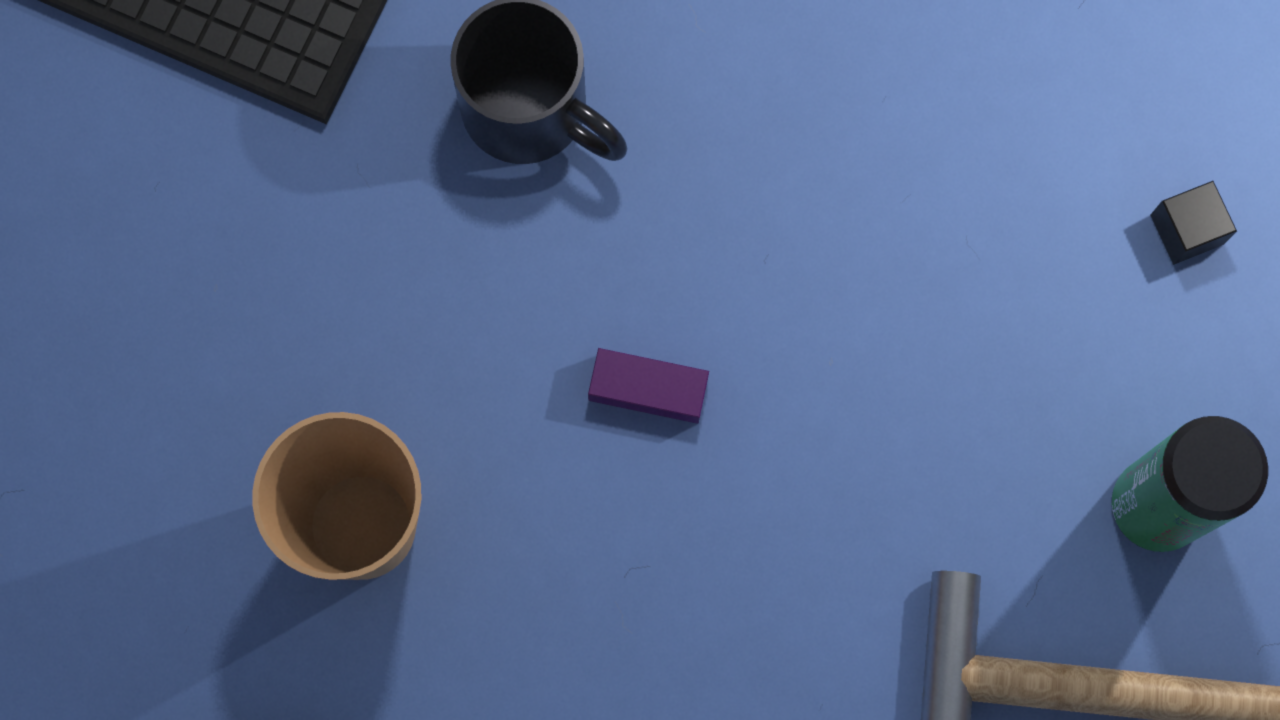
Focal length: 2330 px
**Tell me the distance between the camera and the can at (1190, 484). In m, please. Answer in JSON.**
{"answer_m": 1.16}

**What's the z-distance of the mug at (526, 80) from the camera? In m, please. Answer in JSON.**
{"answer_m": 1.34}

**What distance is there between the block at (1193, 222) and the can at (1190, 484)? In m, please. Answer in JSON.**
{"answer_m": 0.20}

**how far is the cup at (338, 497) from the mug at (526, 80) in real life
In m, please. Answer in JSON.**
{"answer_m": 0.26}

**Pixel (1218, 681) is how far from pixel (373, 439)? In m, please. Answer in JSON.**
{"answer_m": 0.47}

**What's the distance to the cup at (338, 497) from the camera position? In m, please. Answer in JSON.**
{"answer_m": 1.29}

